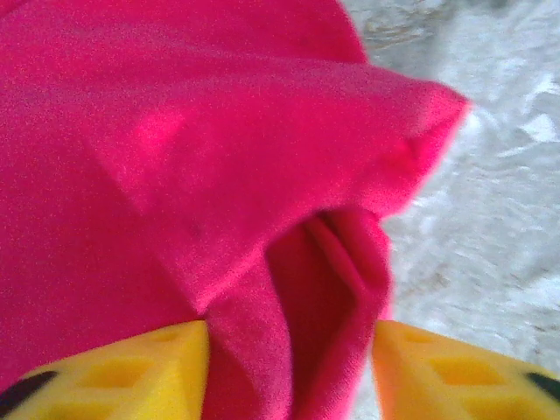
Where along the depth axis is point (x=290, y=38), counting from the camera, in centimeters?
Maybe 15.0 centimeters.
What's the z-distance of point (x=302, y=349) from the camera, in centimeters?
I'd say 12.3 centimeters.
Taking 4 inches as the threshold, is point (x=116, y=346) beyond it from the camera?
No
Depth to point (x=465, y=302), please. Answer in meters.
Close to 0.207 meters.
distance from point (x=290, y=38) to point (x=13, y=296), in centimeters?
Just about 14.3 centimeters.
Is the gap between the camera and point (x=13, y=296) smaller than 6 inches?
Yes
